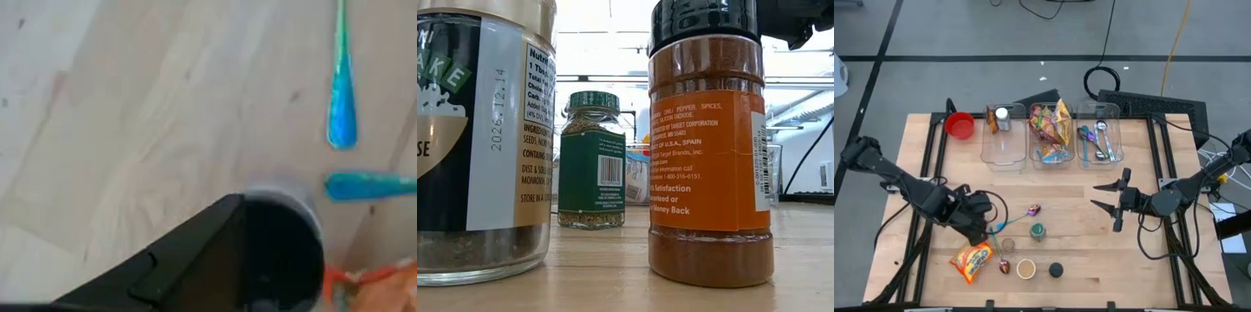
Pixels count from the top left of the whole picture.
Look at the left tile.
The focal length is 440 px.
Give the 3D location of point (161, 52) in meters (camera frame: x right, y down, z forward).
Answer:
(-0.027, -0.060, 0.262)

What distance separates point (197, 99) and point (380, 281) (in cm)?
14.1

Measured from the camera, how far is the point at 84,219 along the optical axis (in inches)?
10.90

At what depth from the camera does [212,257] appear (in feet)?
0.27

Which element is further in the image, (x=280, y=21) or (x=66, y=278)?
(x=66, y=278)

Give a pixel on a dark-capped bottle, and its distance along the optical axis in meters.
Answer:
(269,278), 0.154 meters

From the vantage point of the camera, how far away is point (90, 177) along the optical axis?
0.902 ft

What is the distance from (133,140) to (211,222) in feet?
0.61

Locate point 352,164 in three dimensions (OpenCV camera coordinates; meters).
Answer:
(0.082, 0.005, 0.242)

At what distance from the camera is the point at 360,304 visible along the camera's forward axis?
0.712 feet

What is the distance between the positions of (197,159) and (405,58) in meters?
0.13

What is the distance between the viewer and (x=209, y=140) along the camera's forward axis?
0.26m

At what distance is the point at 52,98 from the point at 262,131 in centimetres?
12.5

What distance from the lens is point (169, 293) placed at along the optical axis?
0.07 meters

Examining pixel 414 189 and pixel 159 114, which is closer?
pixel 414 189

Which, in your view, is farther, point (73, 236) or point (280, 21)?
point (73, 236)

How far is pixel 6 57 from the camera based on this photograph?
28.2 centimetres

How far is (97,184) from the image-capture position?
0.900ft
